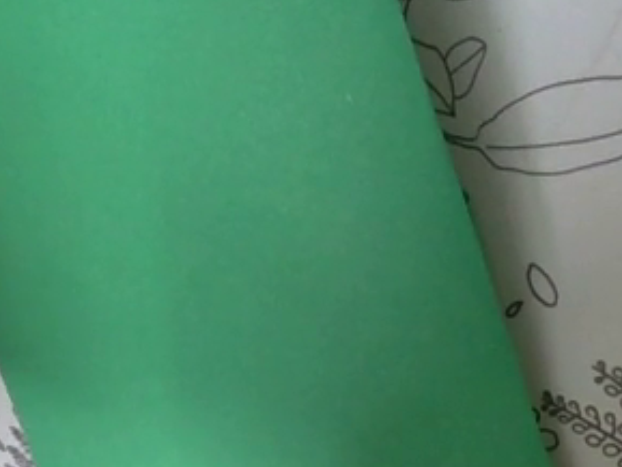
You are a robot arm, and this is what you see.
| 3D distance between pixel 128,455 and the sheet at 203,220 | 4.2 cm. |
| pixel 274,418 to pixel 580,259 dist | 4.4 cm. |
